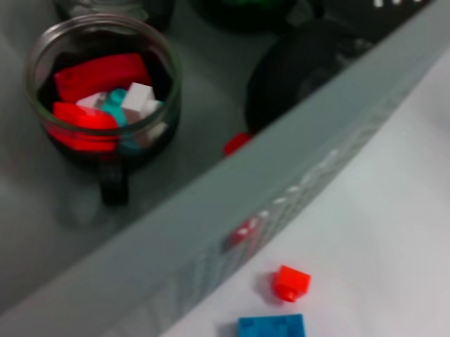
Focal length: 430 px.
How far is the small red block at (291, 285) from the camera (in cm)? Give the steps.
Actual size ~ 1.7 cm
Endpoints: (274, 279), (306, 291)
Apparent size = sqrt((306 - 274)**2 + (291 - 279)**2) = 34 px
Depth = focal length * actual size / apparent size = 430 * 1.7 / 34 = 21.5 cm
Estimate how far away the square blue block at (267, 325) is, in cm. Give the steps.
Actual size ~ 3.1 cm
Endpoints: (238, 325), (303, 325)
Apparent size = 303 - 238 = 65 px
Depth = focal length * actual size / apparent size = 430 * 3.1 / 65 = 20.5 cm
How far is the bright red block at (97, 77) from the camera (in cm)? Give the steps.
Actual size ~ 4.8 cm
Endpoints: (57, 87), (145, 66)
Apparent size = sqrt((145 - 57)**2 + (87 - 66)**2) = 90 px
Depth = focal length * actual size / apparent size = 430 * 4.8 / 90 = 22.9 cm
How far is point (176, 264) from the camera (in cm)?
7.0
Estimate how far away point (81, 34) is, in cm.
22.3
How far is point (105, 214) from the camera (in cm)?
22.9
